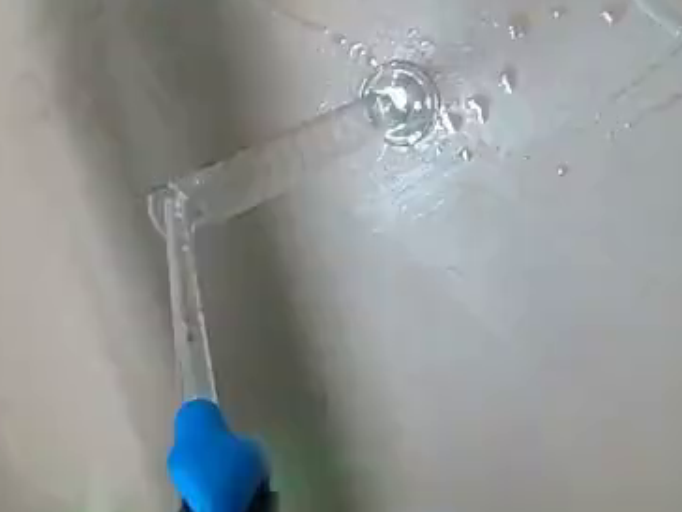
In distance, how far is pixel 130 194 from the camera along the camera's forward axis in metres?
0.722

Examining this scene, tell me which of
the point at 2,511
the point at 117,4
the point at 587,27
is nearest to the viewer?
the point at 587,27

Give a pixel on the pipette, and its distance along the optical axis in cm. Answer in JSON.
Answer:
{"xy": [184, 299], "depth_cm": 24.2}

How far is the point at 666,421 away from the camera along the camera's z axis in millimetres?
514

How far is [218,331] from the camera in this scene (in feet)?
2.385

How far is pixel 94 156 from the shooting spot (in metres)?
0.727

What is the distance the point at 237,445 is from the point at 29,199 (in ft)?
2.515

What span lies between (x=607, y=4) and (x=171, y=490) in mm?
731

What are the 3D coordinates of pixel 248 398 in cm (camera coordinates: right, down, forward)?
(-9.7, 14.7, 74.0)

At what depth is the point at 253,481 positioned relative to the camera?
0.460ft

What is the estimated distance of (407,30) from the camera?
505 millimetres

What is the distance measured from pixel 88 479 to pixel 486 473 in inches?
24.84

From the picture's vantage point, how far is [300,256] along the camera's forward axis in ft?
2.072

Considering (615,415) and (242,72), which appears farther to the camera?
(242,72)

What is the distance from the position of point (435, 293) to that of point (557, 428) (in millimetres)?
136

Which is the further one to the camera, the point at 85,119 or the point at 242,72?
the point at 85,119

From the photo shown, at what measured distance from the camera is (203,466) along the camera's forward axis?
0.138m

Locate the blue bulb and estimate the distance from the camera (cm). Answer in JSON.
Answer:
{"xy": [212, 462], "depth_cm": 13.9}

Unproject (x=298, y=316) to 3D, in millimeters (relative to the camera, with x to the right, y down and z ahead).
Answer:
(-40, 55, 660)
